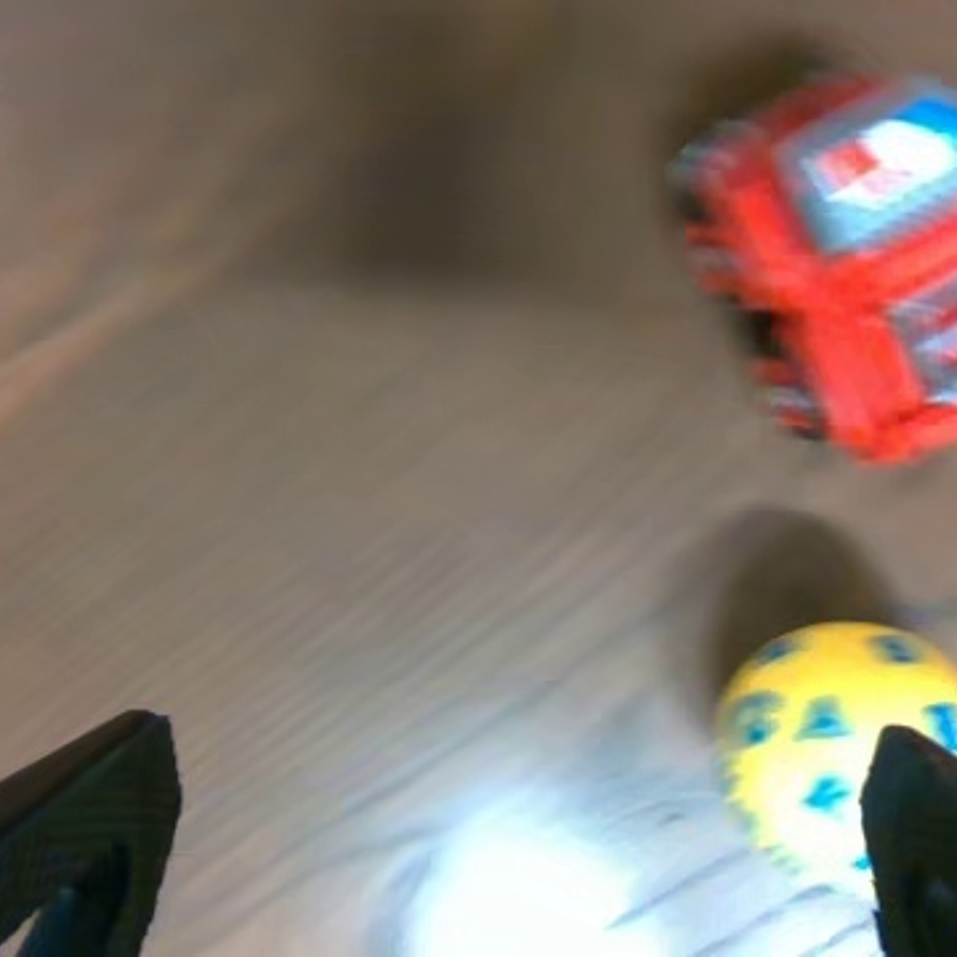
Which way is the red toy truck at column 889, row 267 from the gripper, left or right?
right
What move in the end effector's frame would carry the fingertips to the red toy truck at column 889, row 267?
Right by 0.085 metres, up by 0.033 metres, forward by 0.123 metres
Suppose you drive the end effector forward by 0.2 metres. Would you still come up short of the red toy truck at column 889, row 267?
No
